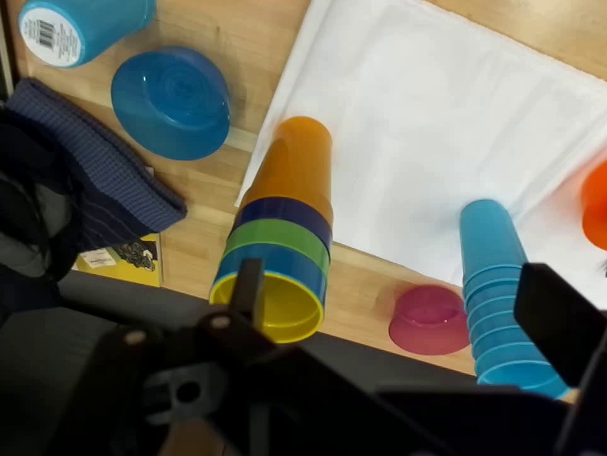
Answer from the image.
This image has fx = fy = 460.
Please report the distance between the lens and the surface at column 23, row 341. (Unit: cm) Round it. 263 cm
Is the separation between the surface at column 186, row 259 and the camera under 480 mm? no
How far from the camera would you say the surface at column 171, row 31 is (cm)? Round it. 45 cm
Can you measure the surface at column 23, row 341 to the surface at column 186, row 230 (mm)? 2511 mm
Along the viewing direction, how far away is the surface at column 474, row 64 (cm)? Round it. 44 cm
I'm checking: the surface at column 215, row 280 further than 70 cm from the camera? no
